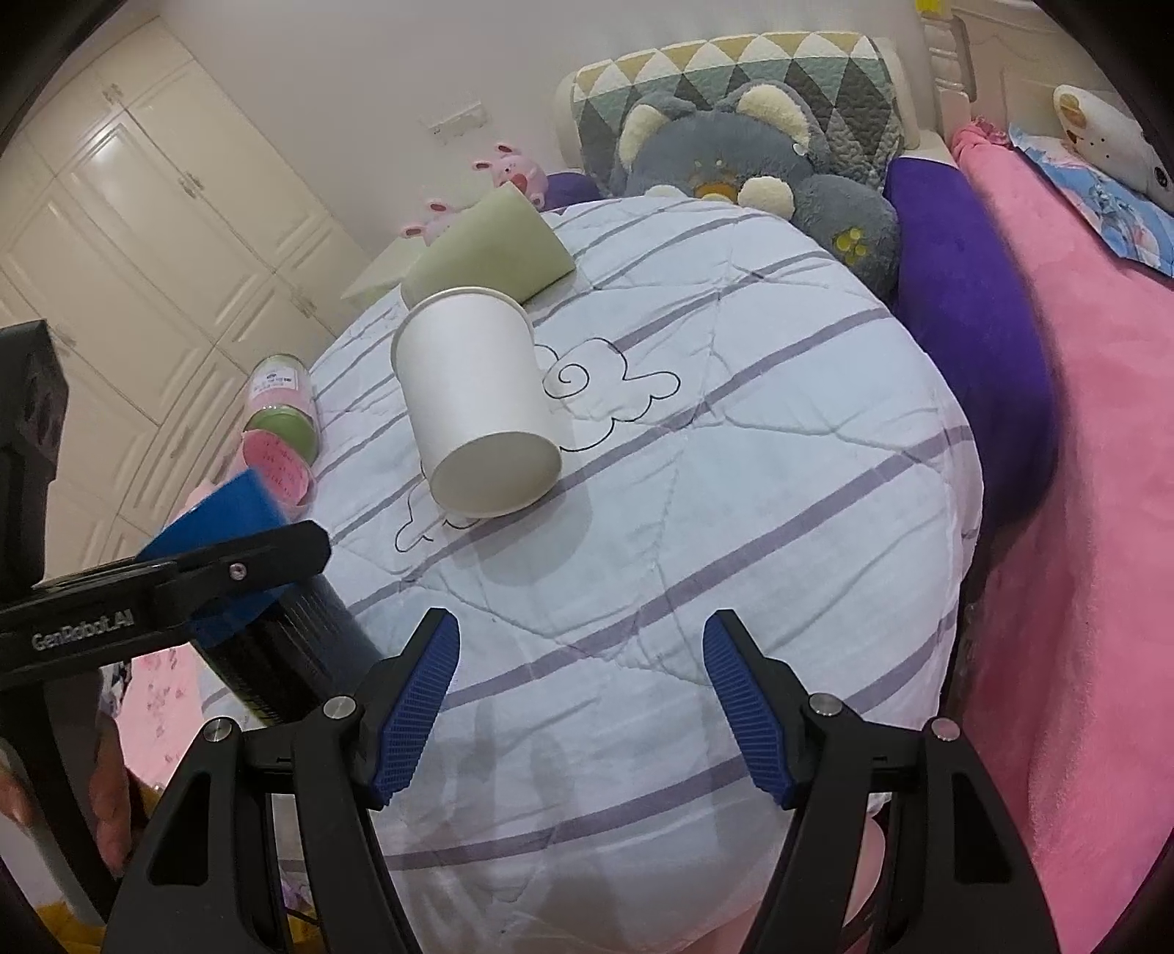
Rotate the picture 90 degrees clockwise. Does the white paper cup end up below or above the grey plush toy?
above
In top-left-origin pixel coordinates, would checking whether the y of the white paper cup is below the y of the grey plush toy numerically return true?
no
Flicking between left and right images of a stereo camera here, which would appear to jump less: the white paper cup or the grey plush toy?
the grey plush toy
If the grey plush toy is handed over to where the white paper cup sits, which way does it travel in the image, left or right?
left
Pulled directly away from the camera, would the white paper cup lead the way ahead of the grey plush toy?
no
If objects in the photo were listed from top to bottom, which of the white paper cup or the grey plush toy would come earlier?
the grey plush toy
